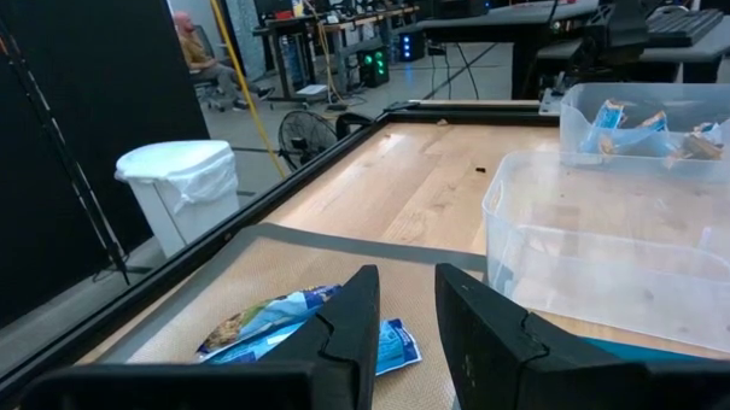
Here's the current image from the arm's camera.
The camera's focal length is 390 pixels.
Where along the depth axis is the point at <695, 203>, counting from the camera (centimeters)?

41.2 cm

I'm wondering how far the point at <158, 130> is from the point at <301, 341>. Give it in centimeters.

237.8 cm

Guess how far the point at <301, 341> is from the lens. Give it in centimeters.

6.3 cm

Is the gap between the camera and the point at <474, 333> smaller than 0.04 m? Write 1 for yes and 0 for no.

0

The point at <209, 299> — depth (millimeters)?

369 mm

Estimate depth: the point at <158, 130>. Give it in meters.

2.121 m

